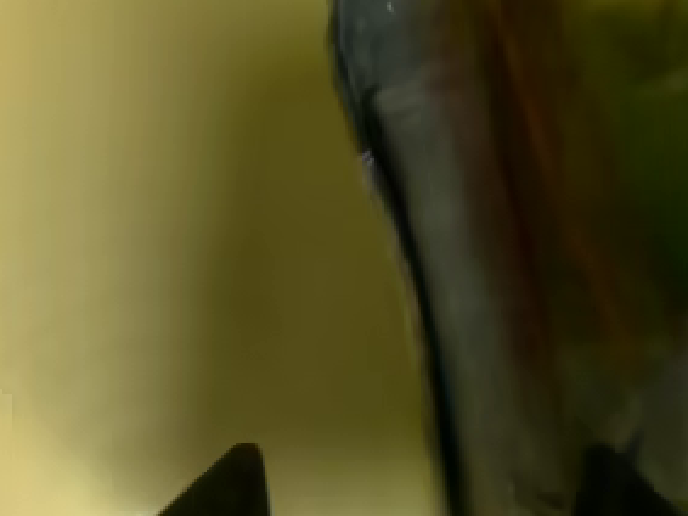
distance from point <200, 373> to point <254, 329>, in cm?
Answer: 1.0 cm
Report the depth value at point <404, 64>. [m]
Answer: 0.103 m
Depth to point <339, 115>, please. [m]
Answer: 0.111 m
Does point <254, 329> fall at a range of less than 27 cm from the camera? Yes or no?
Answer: yes
